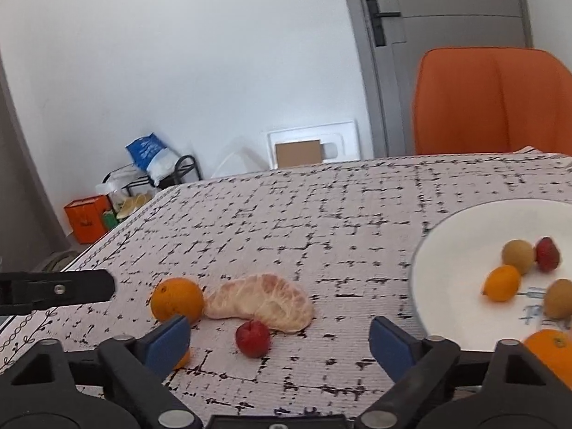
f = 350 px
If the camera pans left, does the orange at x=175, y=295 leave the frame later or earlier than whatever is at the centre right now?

Later.

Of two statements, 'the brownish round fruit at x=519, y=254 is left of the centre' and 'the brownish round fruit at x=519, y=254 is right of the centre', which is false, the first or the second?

The first.

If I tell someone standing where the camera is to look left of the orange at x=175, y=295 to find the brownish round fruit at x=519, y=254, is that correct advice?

No.

